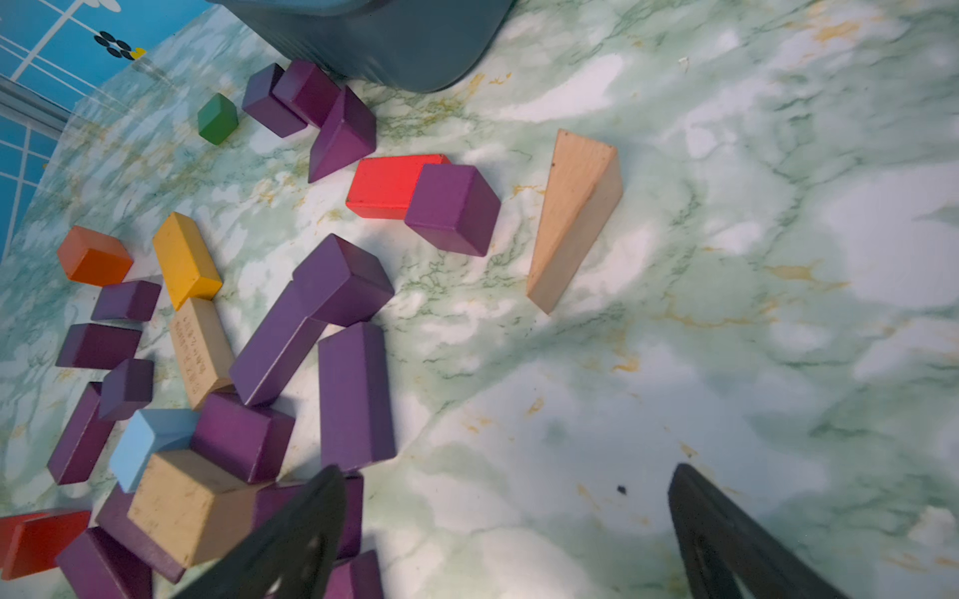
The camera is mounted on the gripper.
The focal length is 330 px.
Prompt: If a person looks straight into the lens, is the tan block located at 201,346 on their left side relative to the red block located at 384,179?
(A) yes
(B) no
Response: B

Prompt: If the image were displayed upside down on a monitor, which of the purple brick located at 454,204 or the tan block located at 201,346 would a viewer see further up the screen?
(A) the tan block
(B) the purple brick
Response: A

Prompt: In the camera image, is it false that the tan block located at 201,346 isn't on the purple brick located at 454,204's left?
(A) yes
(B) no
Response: A

